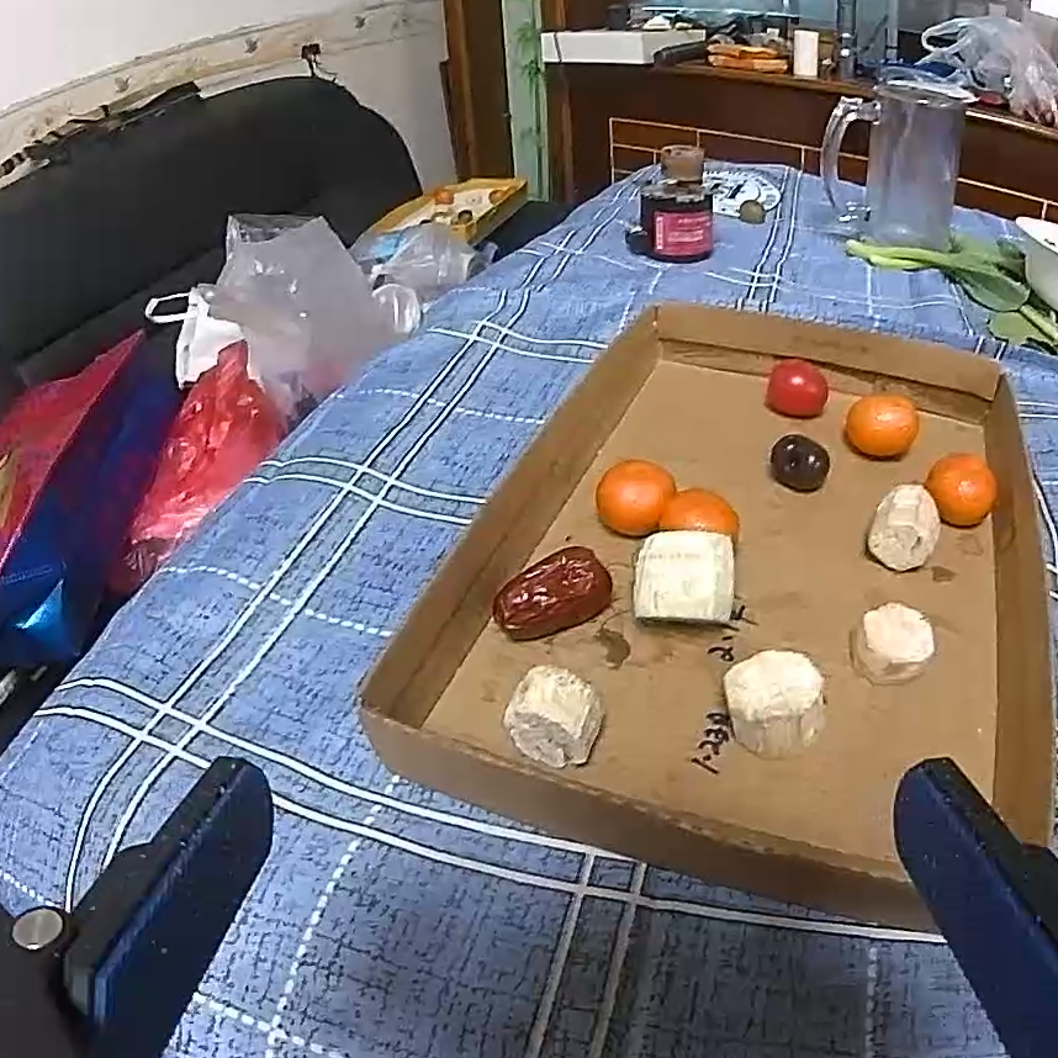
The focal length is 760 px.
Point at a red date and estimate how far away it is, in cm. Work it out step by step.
Position in the image: (564, 588)
Endpoints: (497, 623), (606, 569)
Apparent span = sqrt((606 - 497)^2 + (623 - 569)^2) = 122 px
Real span ≈ 4.4 cm
Depth = focal length * real span / apparent span = 760 * 4.4 / 122 = 27.4 cm
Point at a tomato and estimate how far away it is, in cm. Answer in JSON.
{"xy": [797, 389], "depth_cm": 37.3}
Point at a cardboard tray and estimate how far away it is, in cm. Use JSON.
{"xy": [673, 728], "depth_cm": 24.6}
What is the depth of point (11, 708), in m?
0.64
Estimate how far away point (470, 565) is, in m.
0.28
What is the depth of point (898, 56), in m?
1.11
